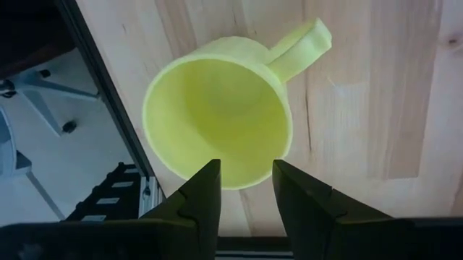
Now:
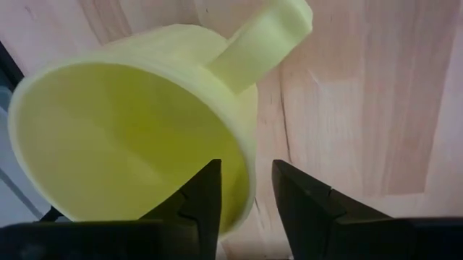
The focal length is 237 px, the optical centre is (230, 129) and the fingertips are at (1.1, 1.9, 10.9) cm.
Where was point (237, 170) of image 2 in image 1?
[281, 146]
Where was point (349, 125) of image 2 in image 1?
[357, 120]
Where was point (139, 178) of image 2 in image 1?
[202, 150]
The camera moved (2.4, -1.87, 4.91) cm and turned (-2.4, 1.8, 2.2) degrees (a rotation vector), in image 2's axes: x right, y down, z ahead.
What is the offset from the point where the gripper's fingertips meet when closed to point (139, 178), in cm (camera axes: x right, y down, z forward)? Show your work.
In image 1: (202, 150)
Lens distortion: small
With the camera's turn undone = (202, 150) rotated by (2.4, -1.8, -2.2) degrees = (195, 141)
Disparity in x = 195 - 139 = 56 px
Pixels from centre = 195 - 230 = -35 px
Depth = (focal length × move right - pixels from centre × move ahead) / disparity = (237 × 2.4 - (-35) × 4.91) / 56 = (568.8 - (-171.85)) / 56 = 740.65 / 56 = 13.2 cm
Right of the camera = (x - centre x) × depth / focal length = (139 - 230) × 13.2 / 237 = -5.1 cm
Down from the camera = (y - centre y) × depth / focal length = (178 - 129) × 13.2 / 237 = 2.7 cm
From the fingertips = (right, down, depth) - fingertips = (-5.1, 2.7, 13.2) - (1.1, 1.9, 10.9) = (-6.2, 0.8, 2.3) cm
Between the fingers? no
